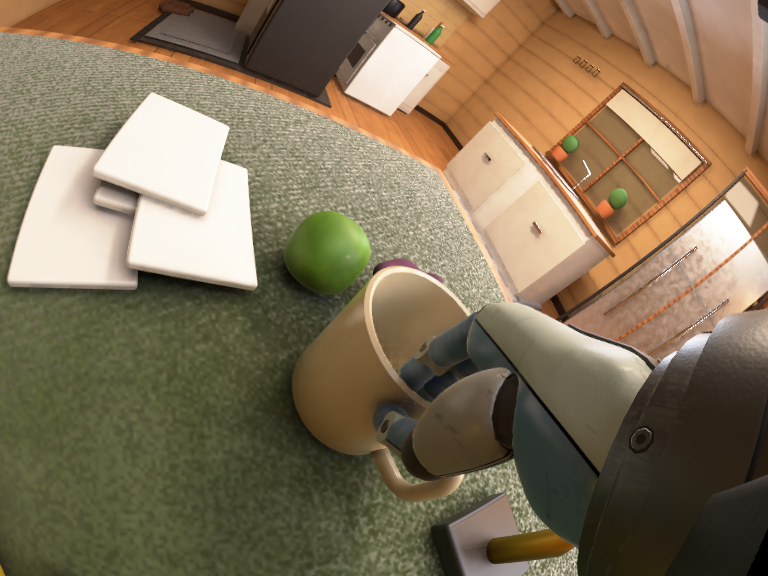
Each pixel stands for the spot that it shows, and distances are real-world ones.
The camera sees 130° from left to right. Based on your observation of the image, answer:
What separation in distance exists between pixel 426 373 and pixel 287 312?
0.129m

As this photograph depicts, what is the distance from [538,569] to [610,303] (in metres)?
2.492

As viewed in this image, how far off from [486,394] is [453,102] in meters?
5.412

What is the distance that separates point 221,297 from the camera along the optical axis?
208 mm

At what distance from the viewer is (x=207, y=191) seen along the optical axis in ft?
0.703

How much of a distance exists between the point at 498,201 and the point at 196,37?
2953mm

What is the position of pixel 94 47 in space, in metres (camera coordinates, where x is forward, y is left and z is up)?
(0.237, 0.370, 0.307)

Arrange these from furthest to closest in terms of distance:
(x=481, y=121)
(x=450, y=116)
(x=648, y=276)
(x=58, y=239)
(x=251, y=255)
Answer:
1. (x=450, y=116)
2. (x=481, y=121)
3. (x=648, y=276)
4. (x=251, y=255)
5. (x=58, y=239)

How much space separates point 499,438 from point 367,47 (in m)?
3.613

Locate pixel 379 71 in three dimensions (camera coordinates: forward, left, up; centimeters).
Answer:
(286.3, 4.4, 213.2)

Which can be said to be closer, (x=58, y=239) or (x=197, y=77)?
(x=58, y=239)

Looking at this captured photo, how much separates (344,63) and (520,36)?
276.3 centimetres

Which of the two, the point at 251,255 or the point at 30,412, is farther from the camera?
the point at 251,255

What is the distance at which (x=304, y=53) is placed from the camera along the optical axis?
2119 mm

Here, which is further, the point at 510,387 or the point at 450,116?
the point at 450,116

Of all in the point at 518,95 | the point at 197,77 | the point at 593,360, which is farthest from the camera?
the point at 518,95

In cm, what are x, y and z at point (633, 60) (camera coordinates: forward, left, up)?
(252.5, -289.3, 263.8)

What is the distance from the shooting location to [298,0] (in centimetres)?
173.3

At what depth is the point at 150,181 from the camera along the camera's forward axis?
0.179m

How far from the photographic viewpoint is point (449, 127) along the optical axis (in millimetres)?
4776

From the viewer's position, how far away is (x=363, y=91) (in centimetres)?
302.0

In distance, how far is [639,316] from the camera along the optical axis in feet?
6.435

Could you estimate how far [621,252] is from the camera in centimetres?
272.6
